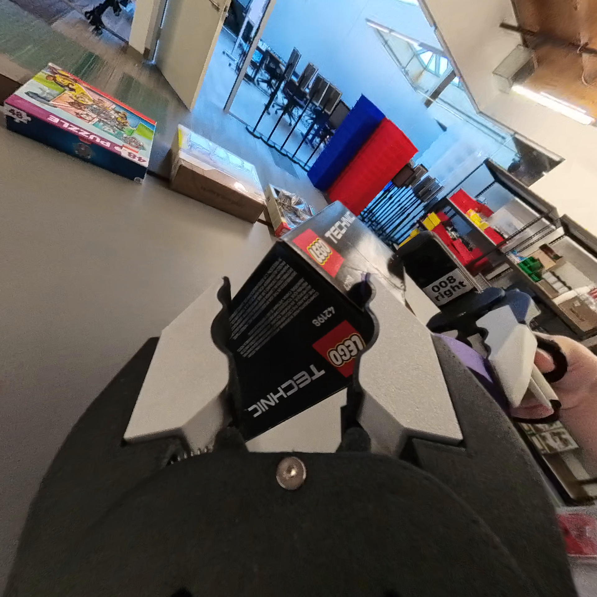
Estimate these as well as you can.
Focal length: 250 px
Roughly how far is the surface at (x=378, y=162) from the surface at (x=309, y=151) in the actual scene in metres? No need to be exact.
I get 1.8 m.
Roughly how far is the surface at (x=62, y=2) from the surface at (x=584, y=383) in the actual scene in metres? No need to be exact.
I get 4.6 m.
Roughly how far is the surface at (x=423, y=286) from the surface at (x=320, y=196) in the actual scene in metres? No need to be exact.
I get 4.0 m.
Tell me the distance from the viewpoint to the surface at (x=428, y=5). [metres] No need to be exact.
Maybe 3.2 m.
